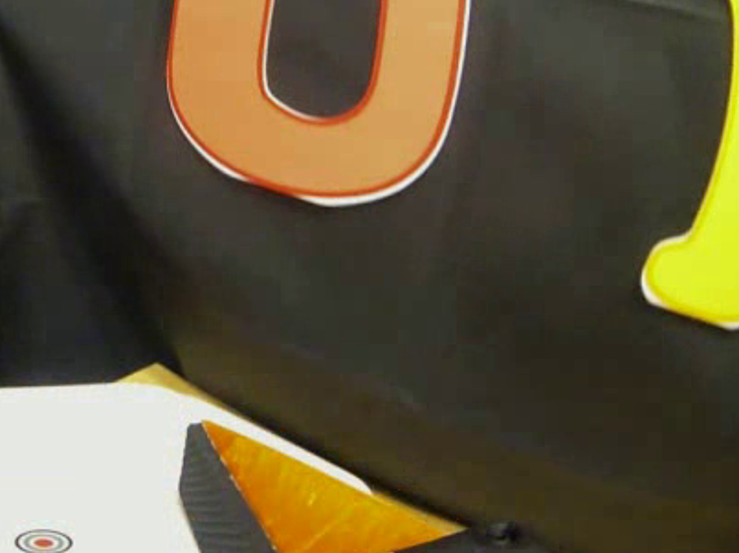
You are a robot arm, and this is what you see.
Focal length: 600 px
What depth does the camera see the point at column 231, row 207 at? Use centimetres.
49.6 cm
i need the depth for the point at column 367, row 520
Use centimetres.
11.5 cm
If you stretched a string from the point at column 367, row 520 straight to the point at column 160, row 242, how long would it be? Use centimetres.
48.0 cm
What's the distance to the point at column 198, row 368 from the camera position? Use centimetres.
62.5 cm
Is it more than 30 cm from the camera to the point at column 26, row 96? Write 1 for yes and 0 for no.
1
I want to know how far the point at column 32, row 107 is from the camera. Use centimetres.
54.9 cm
